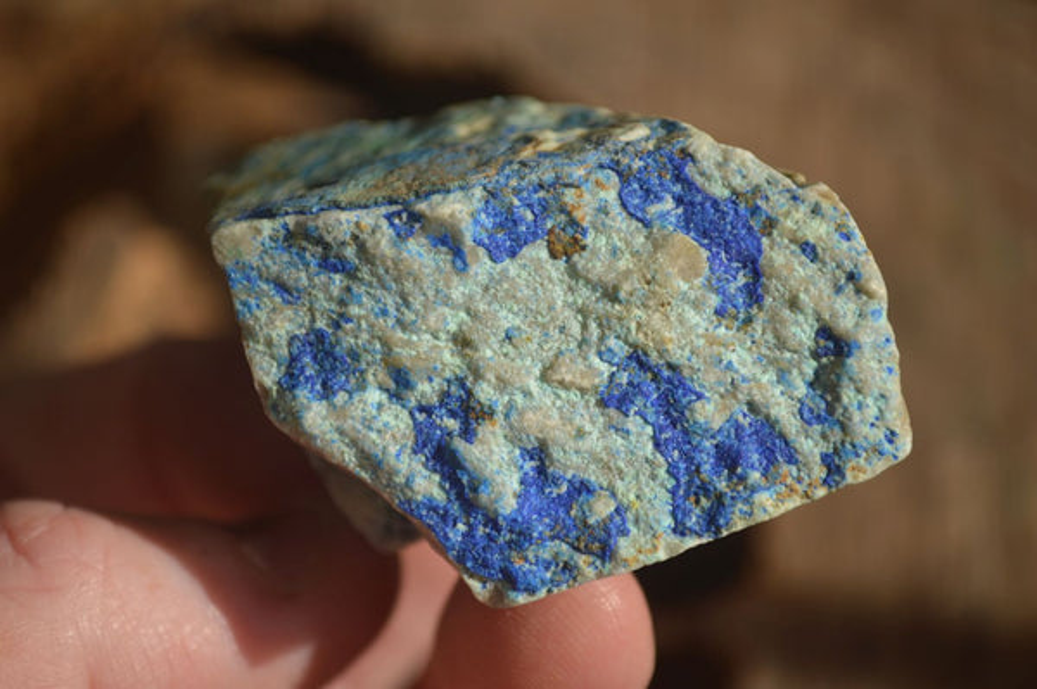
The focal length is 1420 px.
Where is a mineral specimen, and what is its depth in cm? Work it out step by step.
Location: (560, 332)
Edge pixels: (229, 275), (897, 394)
Span in pixels = sqrt((897 - 229)^2 + (394 - 275)^2) = 679 px
Actual span ≈ 5.0 cm
Depth = focal length * actual span / span in pixels = 1420 * 5.0 / 679 = 10.5 cm
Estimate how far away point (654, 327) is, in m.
0.10
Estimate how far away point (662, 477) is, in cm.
10.4
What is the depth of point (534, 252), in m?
0.10
